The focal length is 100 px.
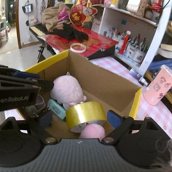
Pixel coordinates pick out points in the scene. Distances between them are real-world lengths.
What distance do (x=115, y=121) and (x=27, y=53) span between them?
2.296 m

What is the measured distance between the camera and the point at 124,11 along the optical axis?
0.434m

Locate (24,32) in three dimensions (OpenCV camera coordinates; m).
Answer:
(-1.411, -1.279, 1.735)

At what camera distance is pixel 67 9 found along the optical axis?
75.3 cm

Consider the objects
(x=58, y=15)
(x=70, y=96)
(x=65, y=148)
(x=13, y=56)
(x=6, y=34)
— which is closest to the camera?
(x=65, y=148)

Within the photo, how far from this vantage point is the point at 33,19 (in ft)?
5.378

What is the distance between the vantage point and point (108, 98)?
0.293 metres

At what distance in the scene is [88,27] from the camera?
29.01 inches

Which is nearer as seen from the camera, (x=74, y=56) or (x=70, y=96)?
(x=70, y=96)

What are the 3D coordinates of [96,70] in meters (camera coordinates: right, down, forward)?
(0.027, -0.043, 0.267)

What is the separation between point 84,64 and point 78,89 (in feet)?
0.258

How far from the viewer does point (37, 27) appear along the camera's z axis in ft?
2.679

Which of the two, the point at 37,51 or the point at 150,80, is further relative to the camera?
the point at 37,51

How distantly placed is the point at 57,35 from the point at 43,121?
600mm

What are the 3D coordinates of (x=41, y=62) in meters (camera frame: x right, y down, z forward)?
(-0.106, -0.058, 0.215)

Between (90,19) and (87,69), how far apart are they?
57.9cm

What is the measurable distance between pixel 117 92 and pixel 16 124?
248 mm

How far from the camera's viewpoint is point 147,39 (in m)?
0.550

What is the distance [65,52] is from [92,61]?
242 mm

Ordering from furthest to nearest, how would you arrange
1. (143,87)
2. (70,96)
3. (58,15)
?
(58,15) > (143,87) > (70,96)

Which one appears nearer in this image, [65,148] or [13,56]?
[65,148]

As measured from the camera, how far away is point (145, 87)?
0.431 m

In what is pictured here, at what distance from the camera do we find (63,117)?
236 millimetres
